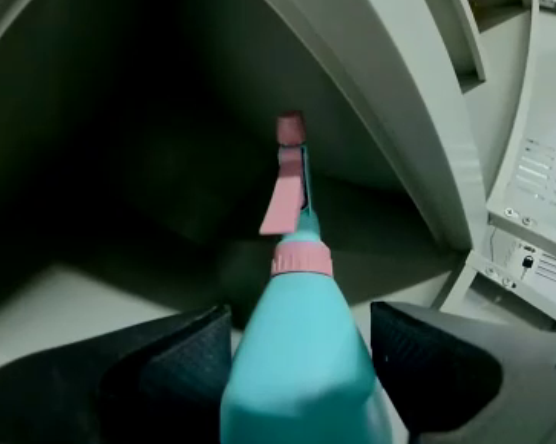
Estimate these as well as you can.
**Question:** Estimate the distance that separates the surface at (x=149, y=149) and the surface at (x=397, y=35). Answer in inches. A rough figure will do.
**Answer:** 17 inches

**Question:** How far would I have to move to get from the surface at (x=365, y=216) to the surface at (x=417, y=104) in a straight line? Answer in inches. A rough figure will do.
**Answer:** 8 inches

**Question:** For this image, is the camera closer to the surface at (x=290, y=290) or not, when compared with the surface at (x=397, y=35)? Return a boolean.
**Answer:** False

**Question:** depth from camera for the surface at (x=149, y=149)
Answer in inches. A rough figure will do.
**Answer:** 15 inches

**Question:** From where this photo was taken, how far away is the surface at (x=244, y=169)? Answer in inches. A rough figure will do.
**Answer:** 18 inches

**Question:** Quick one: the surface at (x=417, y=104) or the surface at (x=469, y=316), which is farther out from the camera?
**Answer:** The surface at (x=469, y=316)

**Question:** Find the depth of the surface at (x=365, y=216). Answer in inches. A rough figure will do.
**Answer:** 10 inches

